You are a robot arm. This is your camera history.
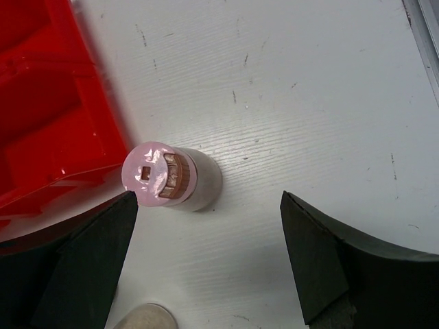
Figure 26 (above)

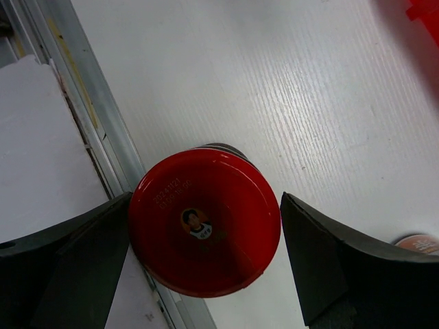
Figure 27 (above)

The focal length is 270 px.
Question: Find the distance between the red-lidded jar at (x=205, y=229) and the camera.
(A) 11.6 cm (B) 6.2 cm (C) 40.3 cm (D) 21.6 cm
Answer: A

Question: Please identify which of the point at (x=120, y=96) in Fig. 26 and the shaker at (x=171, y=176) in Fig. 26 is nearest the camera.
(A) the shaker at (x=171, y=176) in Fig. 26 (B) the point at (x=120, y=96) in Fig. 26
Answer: A

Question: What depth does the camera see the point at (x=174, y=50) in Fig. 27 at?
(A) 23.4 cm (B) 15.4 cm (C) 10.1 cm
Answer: A

